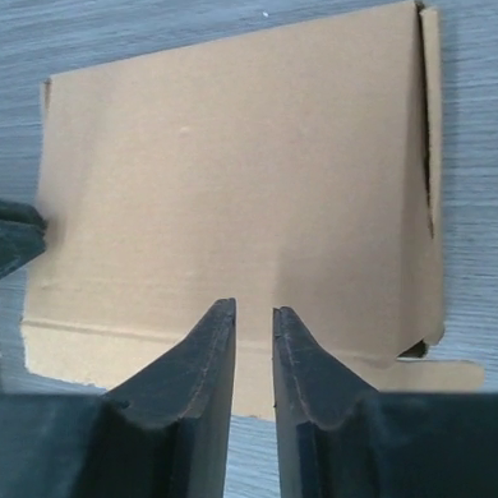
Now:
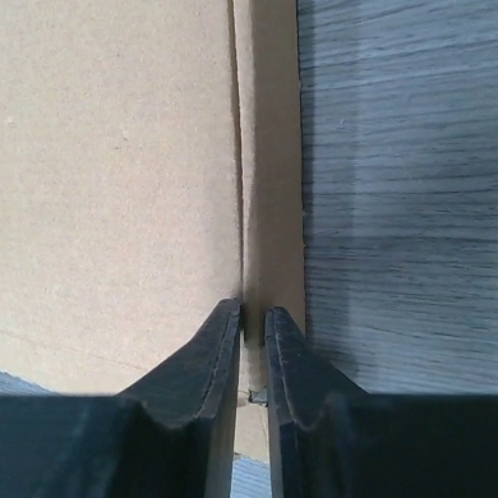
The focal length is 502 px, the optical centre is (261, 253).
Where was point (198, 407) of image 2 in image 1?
on the gripper
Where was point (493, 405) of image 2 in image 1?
on the gripper
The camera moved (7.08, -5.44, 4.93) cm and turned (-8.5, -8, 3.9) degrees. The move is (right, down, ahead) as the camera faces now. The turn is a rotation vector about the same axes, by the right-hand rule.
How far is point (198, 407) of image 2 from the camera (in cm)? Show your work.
Match in image 1: it moves with the camera, so can't triangulate
Depth by eye ≈ 7.4 cm
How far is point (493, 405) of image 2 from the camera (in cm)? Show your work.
Match in image 1: it moves with the camera, so can't triangulate
Depth by eye ≈ 3.5 cm
